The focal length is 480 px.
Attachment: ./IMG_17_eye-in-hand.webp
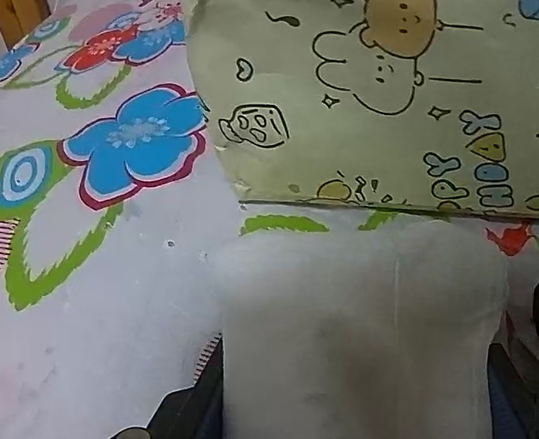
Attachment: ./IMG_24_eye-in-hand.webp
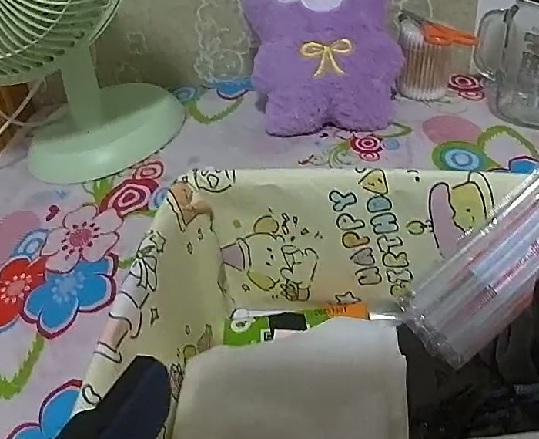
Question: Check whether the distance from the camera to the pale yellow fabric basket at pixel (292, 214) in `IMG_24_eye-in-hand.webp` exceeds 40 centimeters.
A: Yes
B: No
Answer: B

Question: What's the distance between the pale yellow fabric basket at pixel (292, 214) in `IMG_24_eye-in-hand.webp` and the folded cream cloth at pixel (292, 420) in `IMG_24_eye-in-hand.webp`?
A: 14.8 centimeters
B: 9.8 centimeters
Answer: B

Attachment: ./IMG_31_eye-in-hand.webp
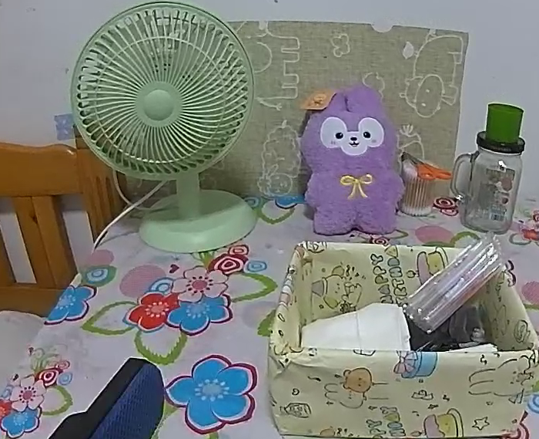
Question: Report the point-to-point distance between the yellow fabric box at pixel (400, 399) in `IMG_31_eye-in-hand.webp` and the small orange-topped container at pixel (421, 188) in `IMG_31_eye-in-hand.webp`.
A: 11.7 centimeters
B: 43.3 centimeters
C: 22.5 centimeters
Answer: B

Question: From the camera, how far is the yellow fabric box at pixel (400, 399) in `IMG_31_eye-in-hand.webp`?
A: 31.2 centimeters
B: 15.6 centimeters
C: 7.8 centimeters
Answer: A

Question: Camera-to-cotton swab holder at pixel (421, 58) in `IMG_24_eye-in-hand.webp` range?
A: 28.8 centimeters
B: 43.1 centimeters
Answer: B

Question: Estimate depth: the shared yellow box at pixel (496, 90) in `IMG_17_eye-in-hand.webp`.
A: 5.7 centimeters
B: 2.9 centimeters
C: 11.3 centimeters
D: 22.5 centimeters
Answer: C

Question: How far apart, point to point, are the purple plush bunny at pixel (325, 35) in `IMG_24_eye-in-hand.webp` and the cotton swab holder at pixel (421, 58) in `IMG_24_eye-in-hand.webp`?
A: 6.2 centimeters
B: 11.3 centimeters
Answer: B

